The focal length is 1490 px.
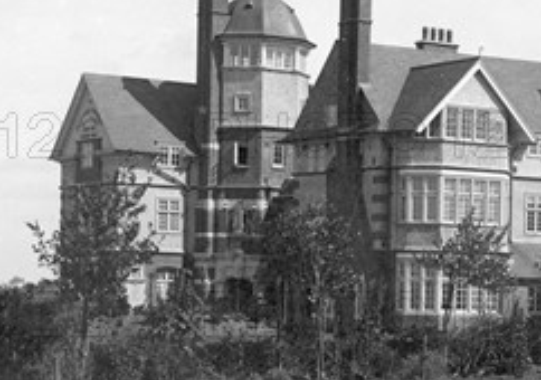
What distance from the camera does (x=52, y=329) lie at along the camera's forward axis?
26.3 metres

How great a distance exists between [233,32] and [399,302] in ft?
53.6

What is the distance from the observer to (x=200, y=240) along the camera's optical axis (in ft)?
189

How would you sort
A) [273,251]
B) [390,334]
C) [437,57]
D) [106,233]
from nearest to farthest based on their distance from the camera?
[106,233] → [390,334] → [273,251] → [437,57]

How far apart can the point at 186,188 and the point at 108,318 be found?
28673 mm

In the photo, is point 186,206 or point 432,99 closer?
point 432,99

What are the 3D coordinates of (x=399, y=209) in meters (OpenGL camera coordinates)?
(3.98, -0.59, -46.08)

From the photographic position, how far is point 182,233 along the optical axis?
5816 centimetres

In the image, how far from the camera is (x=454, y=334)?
33717mm

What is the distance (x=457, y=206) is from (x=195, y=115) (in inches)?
640

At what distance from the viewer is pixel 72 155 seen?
59.6 meters

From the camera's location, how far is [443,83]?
151ft

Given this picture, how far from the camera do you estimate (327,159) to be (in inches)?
1972

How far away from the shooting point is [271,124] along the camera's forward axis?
188 feet

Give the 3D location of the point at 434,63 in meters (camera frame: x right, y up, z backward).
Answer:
(5.23, 4.04, -47.31)

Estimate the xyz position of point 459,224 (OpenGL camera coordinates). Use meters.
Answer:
(5.36, -0.98, -42.04)

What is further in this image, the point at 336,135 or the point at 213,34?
the point at 213,34

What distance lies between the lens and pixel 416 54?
5055 centimetres

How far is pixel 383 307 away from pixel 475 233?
414 centimetres

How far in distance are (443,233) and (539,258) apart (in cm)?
473

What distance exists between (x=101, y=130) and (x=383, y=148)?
47.7ft

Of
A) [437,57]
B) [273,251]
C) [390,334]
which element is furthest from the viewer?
[437,57]

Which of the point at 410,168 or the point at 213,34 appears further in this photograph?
the point at 213,34
